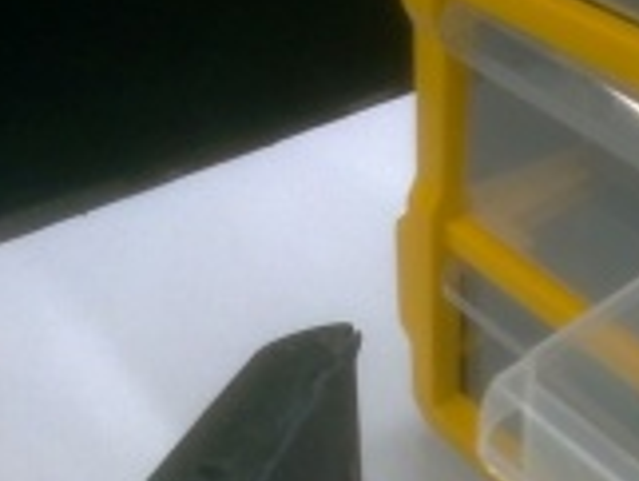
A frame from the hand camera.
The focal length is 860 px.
| greater camera distance (the point at <375, 176>, the point at <5, 355>) | the point at <375, 176> |
| lens-to-point at <383, 351> distance | 43.0 centimetres |
| farther from lens, the point at <434, 133> or the point at <383, 188> | the point at <383, 188> |
| the point at <303, 284> camera depth | 47.6 centimetres |
| camera range to the point at <176, 331> | 45.5 centimetres |
